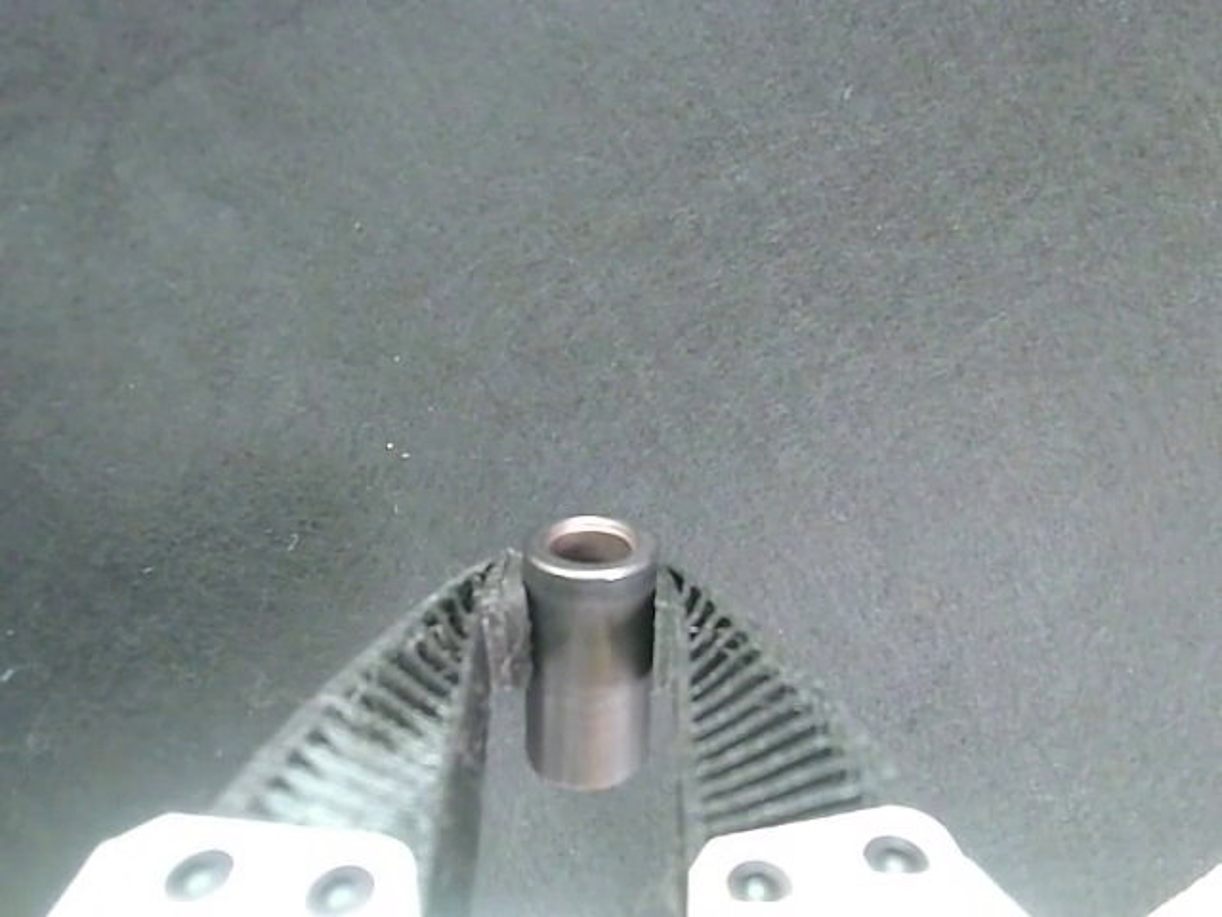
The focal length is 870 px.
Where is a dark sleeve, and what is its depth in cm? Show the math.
Position in the image: (590, 648)
Opposite edges: (590, 516), (590, 789)
Size in pixels = 789 - 516 = 273 px
True size ≈ 4.1 cm
Distance from the camera = focal length * true size / size in pixels = 870 * 4.1 / 273 = 13.1 cm
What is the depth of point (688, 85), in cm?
21.6
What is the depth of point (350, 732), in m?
0.091
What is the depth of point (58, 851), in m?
0.193
